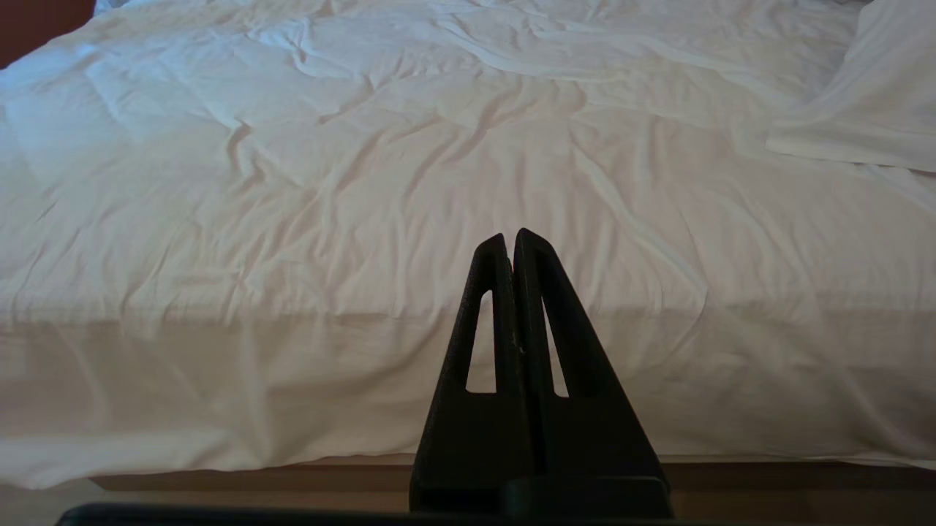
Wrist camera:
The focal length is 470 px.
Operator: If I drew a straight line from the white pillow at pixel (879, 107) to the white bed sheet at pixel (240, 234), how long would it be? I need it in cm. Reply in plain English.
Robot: Taking depth into account, the white pillow at pixel (879, 107) and the white bed sheet at pixel (240, 234) are 66.1 cm apart.
